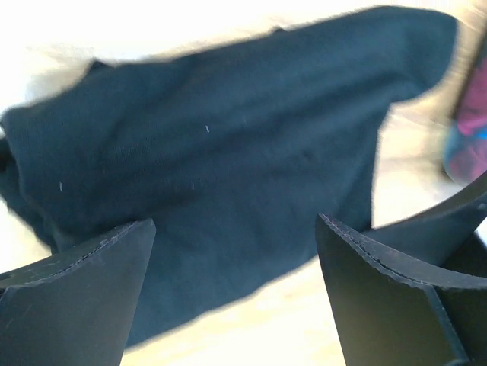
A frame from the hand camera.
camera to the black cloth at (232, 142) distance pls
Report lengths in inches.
That's 8.1 inches.
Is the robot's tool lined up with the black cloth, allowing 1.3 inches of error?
yes
